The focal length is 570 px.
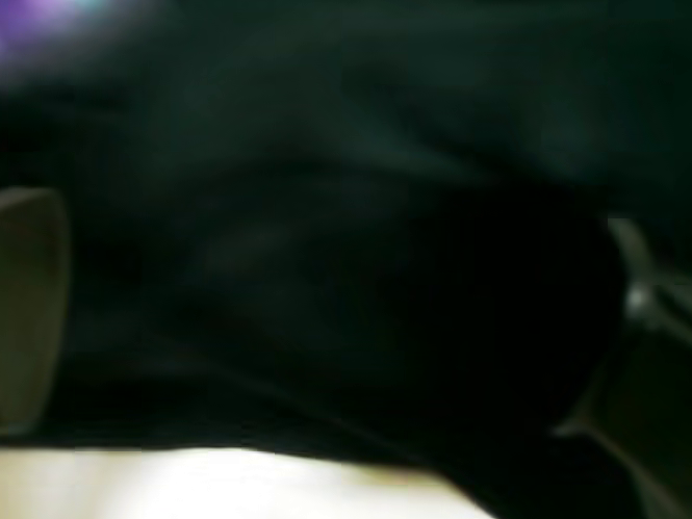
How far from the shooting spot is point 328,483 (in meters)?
0.172

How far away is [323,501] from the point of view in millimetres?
172

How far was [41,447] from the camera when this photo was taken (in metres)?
0.168

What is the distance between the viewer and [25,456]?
0.555 feet
